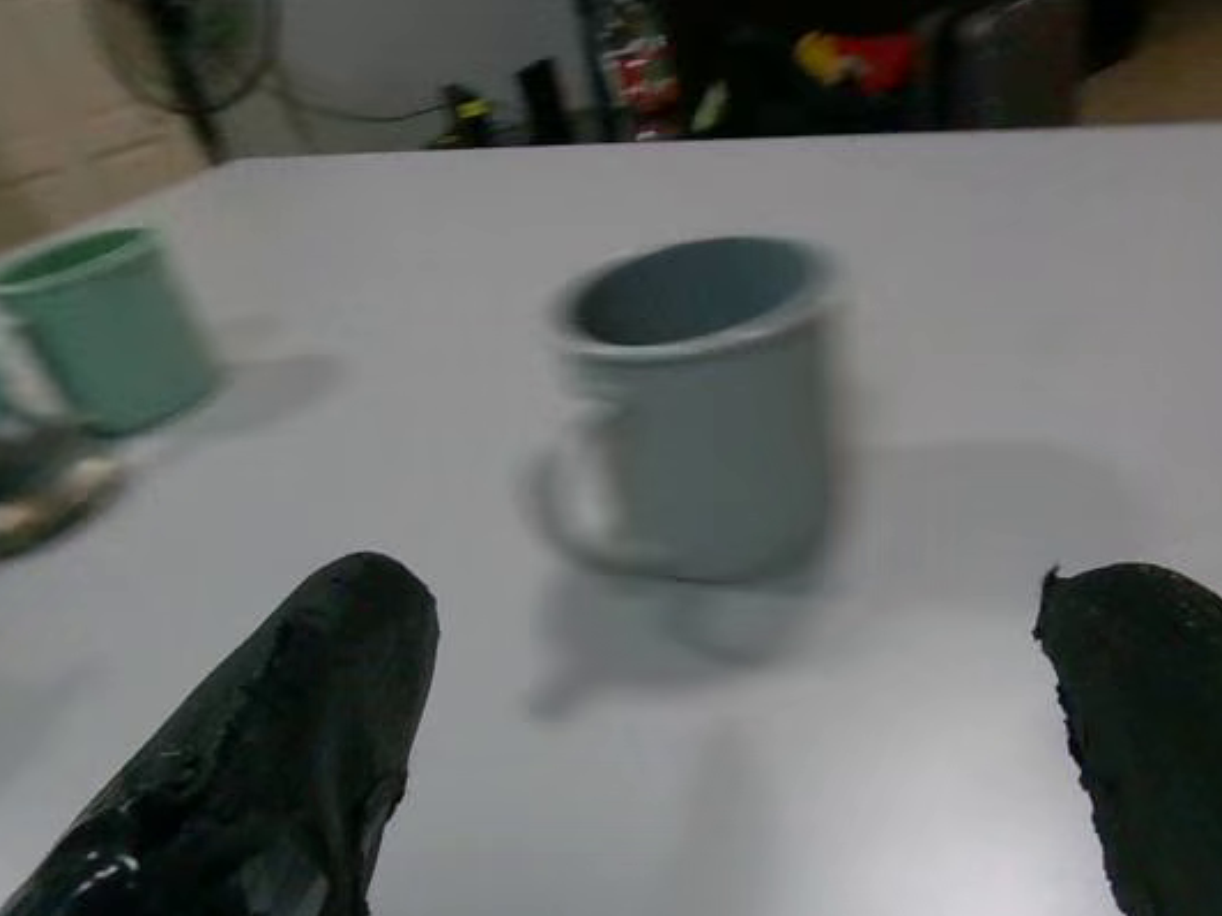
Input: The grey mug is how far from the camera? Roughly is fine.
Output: 24 cm
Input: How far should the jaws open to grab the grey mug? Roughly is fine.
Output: 8 cm
